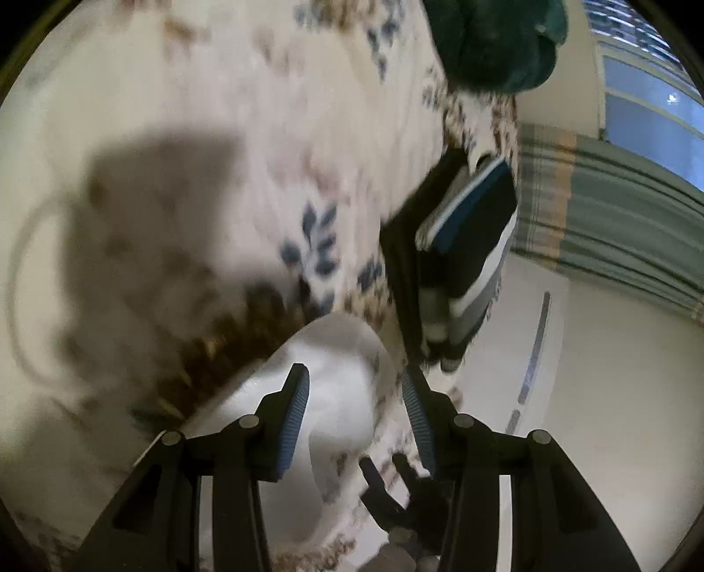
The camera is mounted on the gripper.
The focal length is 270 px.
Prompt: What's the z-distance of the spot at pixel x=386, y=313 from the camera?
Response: 13.5in

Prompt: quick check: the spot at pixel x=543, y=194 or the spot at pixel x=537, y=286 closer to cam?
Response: the spot at pixel x=543, y=194

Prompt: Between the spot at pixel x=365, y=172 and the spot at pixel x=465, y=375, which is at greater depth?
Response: the spot at pixel x=465, y=375

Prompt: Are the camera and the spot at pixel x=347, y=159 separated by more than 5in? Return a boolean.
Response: true

